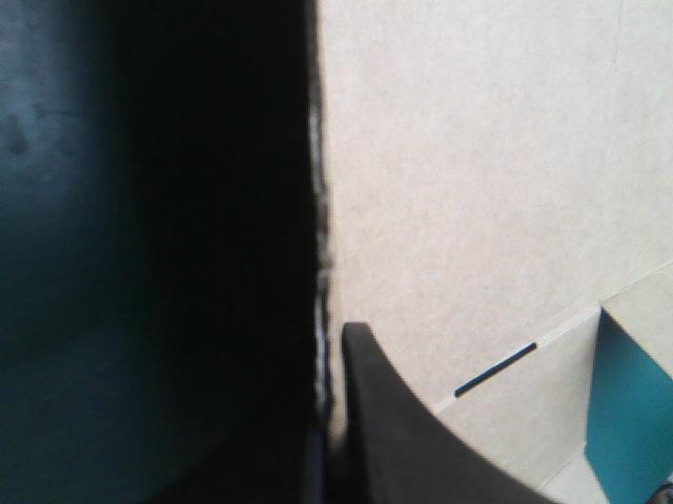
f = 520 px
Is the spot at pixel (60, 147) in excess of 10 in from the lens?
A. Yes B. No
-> B
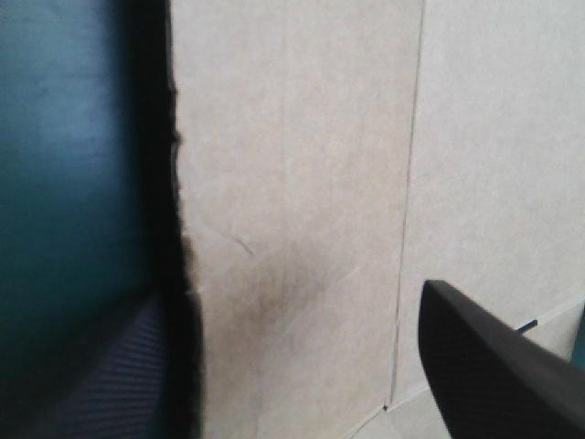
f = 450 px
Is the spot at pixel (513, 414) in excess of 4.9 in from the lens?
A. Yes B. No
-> B
